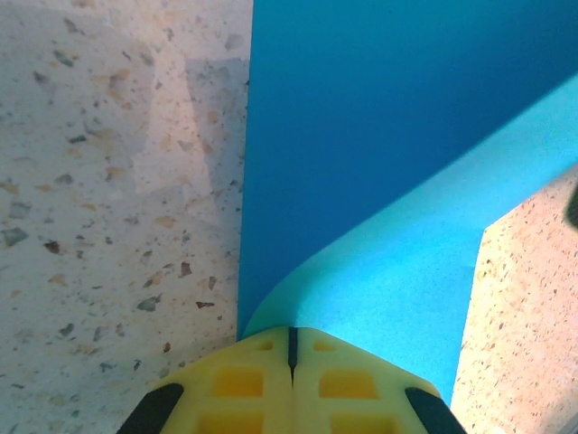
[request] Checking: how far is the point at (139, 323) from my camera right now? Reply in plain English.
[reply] It's about 0.072 m away.
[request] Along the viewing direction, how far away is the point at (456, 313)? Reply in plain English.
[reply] It's about 0.136 m away.
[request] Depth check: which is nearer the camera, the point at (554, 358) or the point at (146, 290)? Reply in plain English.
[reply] The nearer one is the point at (146, 290).
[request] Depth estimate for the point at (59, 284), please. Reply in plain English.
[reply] The point at (59, 284) sits about 0.062 m away.
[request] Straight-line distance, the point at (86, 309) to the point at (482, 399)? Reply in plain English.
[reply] 0.191 m
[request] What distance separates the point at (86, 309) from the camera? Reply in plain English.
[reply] Roughly 0.066 m from the viewpoint.
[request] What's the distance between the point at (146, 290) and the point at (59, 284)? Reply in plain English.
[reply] Close to 0.015 m.
